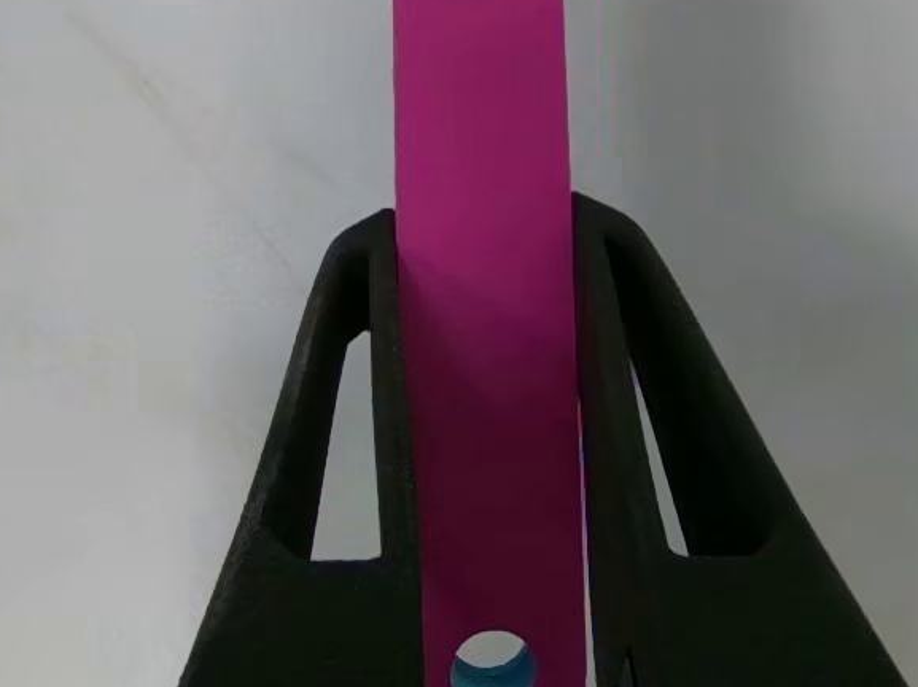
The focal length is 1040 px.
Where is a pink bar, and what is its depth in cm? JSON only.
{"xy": [481, 96], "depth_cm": 11.5}
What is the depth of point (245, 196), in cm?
17.1
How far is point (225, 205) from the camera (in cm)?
17.0
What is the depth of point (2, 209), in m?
0.173
